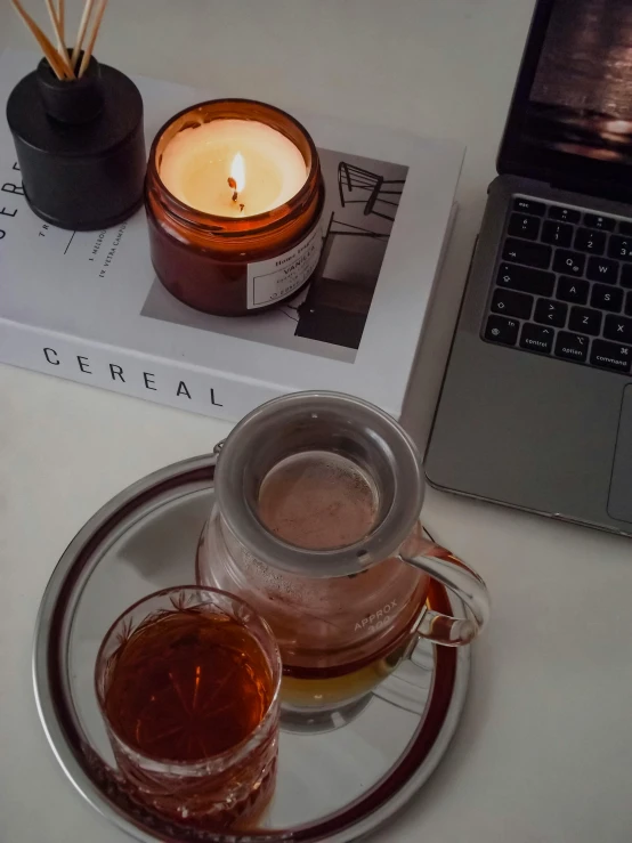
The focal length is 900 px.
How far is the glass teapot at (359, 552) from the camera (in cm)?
35.8
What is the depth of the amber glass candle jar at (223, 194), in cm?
47.0
